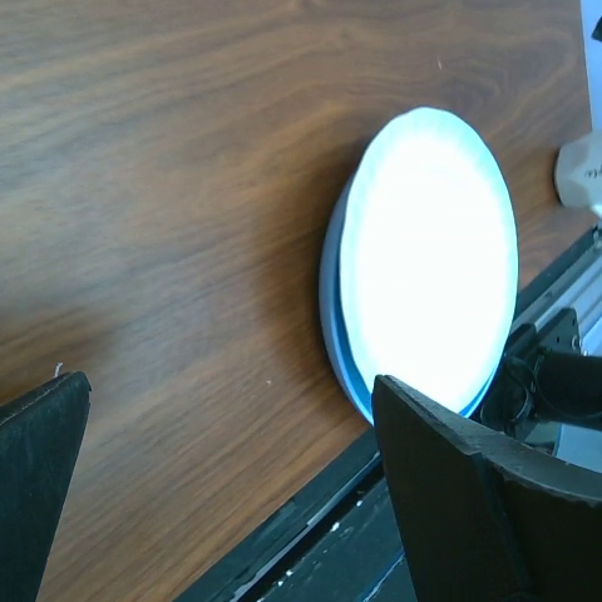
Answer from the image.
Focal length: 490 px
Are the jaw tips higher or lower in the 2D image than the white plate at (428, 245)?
Lower.

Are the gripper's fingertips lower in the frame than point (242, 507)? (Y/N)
N.

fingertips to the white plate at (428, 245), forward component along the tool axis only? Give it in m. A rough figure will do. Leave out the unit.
0.16

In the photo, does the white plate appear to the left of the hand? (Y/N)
N.

